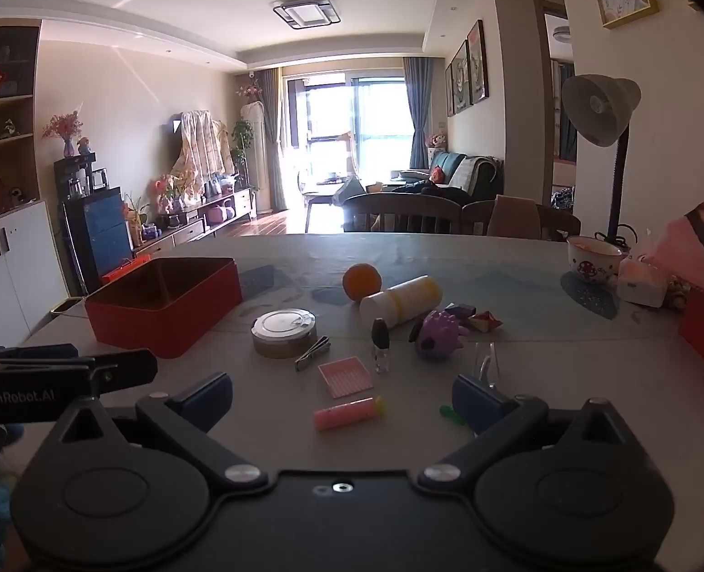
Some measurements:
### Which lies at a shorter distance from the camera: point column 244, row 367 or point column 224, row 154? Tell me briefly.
Point column 244, row 367, it seems.

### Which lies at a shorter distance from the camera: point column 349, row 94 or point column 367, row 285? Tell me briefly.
Point column 367, row 285, it seems.

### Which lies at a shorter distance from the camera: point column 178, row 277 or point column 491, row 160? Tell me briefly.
Point column 178, row 277, it seems.

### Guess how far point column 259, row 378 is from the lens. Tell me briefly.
Maybe 32.8 centimetres.

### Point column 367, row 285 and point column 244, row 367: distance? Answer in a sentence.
They're about 19.9 centimetres apart.

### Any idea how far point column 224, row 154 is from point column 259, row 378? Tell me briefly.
About 451.5 centimetres apart.

